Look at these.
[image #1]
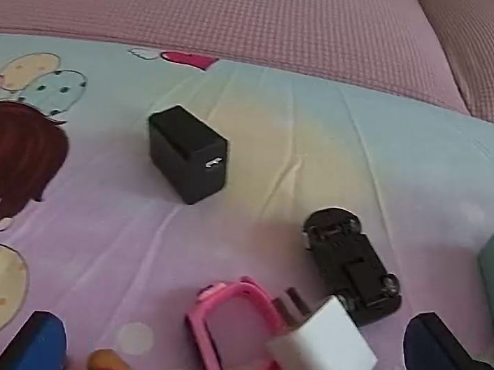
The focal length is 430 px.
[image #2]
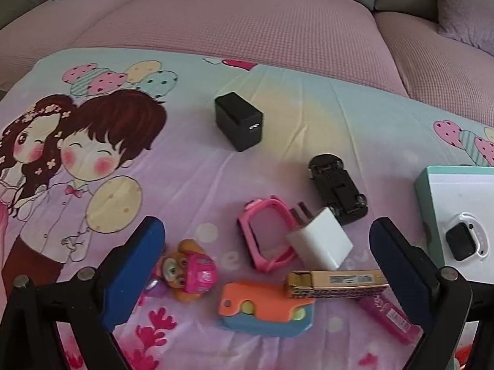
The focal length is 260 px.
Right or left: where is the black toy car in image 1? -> right
